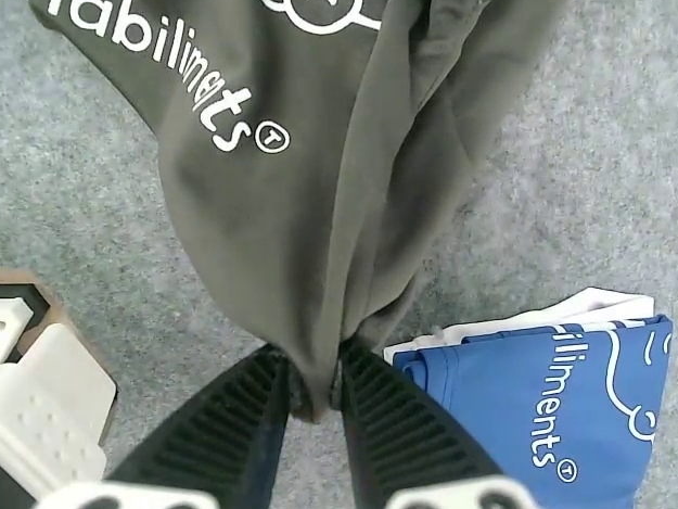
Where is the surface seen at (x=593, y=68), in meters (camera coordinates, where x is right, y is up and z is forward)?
(0.137, 0.100, 0.261)

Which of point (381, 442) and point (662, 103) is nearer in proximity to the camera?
point (381, 442)

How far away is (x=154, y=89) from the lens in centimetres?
18.8

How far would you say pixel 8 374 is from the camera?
151mm

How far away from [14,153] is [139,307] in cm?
8.4

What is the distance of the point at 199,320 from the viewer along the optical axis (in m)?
0.25

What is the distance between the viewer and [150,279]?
23.5 centimetres

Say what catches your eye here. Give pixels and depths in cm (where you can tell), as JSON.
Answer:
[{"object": "blue shirt", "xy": [534, 394], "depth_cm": 25.9}, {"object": "dark shirt", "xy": [317, 156]}]

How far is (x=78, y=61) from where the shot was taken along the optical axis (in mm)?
203

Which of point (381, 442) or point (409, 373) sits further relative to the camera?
point (409, 373)

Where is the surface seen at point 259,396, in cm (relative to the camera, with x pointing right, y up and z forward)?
(-1.7, -3.0, 10.5)

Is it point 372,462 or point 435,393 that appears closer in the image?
point 372,462

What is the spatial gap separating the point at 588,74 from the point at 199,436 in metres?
0.27

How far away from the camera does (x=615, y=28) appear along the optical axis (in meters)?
0.26

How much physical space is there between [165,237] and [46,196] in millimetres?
51

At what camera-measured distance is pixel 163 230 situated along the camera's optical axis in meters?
0.23

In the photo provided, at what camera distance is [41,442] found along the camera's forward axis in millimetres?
150

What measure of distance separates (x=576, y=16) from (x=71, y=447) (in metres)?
0.29
